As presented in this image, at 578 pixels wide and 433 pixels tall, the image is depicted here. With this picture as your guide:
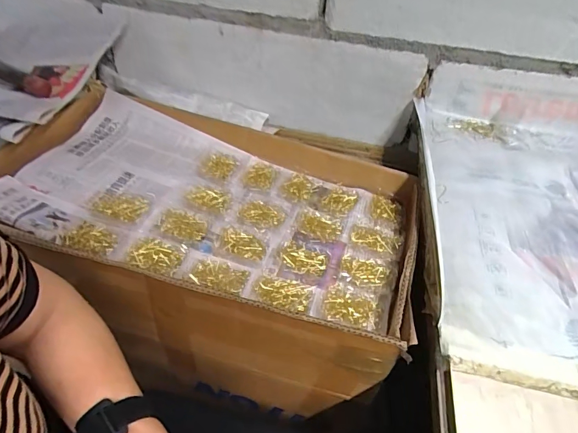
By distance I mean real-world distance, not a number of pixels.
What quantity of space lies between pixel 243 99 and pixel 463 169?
0.43 metres

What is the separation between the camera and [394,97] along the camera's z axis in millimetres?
709

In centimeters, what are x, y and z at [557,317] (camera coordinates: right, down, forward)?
(29.2, 10.9, 42.4)

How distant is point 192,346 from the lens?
516 millimetres

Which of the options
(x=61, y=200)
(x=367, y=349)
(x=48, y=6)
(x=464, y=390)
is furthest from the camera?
(x=48, y=6)

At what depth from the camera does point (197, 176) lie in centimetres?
61.7

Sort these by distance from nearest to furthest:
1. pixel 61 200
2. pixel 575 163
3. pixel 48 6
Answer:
pixel 61 200
pixel 575 163
pixel 48 6

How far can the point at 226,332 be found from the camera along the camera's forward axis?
47.0cm

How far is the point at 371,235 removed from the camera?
0.56 m

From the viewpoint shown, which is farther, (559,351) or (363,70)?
(363,70)

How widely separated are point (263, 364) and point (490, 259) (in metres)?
0.31

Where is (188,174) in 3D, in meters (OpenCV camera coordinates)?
(-0.159, -0.067, 0.619)

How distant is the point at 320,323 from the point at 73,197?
1.281 feet

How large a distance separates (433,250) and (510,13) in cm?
39.4

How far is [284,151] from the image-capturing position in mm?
646

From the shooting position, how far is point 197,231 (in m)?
0.53

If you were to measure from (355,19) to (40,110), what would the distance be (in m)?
0.49

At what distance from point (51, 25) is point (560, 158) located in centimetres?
92.8

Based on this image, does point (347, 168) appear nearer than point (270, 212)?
No

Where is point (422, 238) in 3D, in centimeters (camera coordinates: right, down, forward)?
(17.6, 2.9, 51.2)

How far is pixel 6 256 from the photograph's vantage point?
300 millimetres

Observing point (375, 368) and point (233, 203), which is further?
point (233, 203)

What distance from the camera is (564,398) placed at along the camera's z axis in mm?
366
